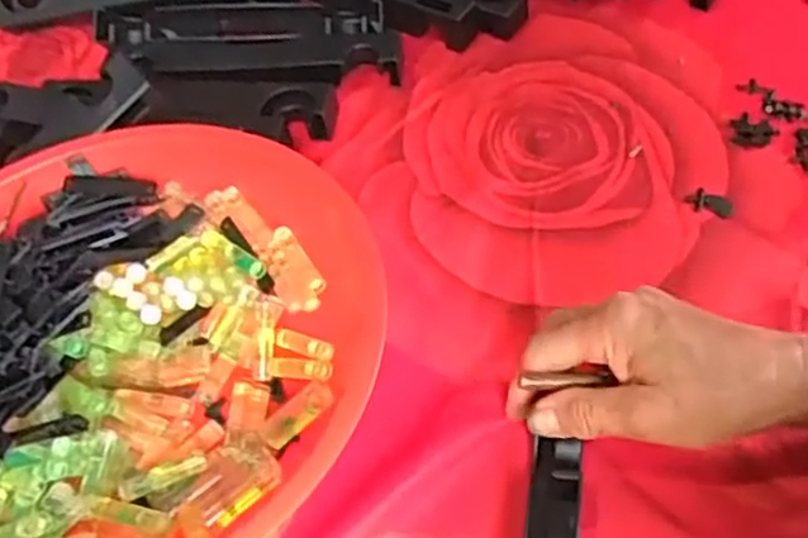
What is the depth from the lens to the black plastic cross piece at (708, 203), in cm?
49.5
